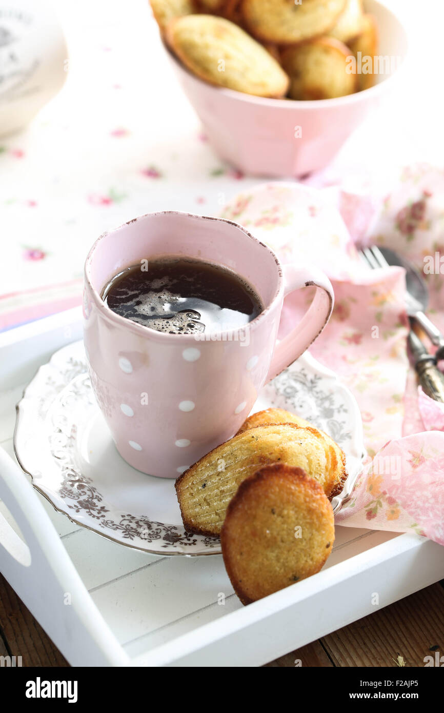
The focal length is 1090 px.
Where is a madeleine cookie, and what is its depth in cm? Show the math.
Location: (244, 462)
Endpoints: (178, 497), (328, 442)
Size in the image = sqrt((328 - 178)^2 + (497 - 442)^2) = 160 px
True size ≈ 7.0 cm
Distance from the camera = focal length * true size / size in the image = 1090 * 7.0 / 160 = 47.7 cm
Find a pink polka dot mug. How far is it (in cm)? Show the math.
Location: (190, 367)
Endpoints: (130, 463), (244, 230)
Size in the image = sqrt((244 - 130)^2 + (463 - 230)^2) = 259 px
True size ≈ 11.6 cm
Distance from the camera = focal length * true size / size in the image = 1090 * 11.6 / 259 = 48.8 cm
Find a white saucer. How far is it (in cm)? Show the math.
Location: (125, 490)
Endpoints: (23, 464), (359, 430)
Size in the image = sqrt((359 - 23)^2 + (464 - 430)^2) = 338 px
True size ≈ 16.0 cm
Distance from the camera = focal length * true size / size in the image = 1090 * 16.0 / 338 = 51.6 cm
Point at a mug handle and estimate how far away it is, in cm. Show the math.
Location: (308, 319)
Endpoints: (267, 381), (317, 270)
Size in the image = sqrt((317 - 267)^2 + (381 - 270)^2) = 122 px
True size ≈ 5.8 cm
Distance from the camera = focal length * true size / size in the image = 1090 * 5.8 / 122 = 51.8 cm
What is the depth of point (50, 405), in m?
0.533
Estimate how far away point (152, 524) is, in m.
0.485
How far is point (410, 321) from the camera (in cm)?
63.9
